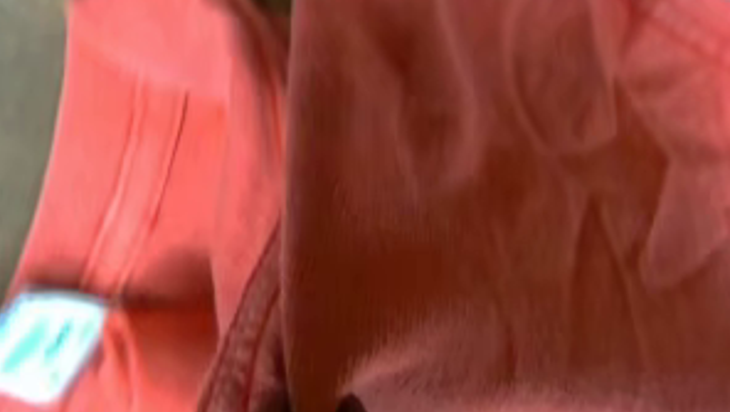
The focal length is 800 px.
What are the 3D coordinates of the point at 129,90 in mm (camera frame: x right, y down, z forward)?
(-49, -24, 162)

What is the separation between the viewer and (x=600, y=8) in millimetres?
176

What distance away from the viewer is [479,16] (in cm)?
16.2

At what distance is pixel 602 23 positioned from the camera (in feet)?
0.58

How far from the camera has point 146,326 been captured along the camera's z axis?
0.617ft

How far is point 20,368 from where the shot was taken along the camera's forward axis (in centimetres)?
19.0

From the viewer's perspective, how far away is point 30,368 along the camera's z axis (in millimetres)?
190

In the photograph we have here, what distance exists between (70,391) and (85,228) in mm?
45

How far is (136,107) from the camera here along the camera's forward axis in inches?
6.47

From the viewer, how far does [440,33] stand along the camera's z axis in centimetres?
15.8

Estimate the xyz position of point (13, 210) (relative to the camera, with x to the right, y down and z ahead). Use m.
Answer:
(-0.077, 0.001, 0.172)

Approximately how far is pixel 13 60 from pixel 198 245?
5.8cm

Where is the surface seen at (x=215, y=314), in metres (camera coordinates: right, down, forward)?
(-0.036, 0.026, 0.192)

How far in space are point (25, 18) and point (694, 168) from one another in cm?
15.8

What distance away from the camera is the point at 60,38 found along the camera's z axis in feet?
0.50
